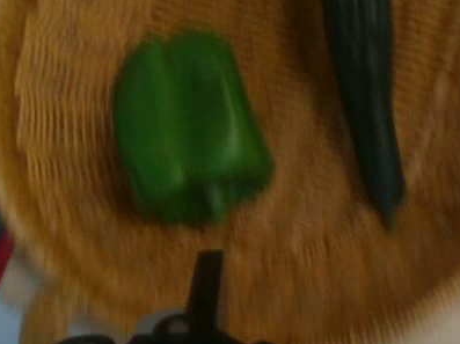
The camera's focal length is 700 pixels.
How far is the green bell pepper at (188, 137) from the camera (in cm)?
33.9
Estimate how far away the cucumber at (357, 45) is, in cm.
32.7
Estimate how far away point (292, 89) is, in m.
0.365
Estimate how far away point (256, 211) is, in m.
0.353
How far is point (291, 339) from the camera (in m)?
0.311
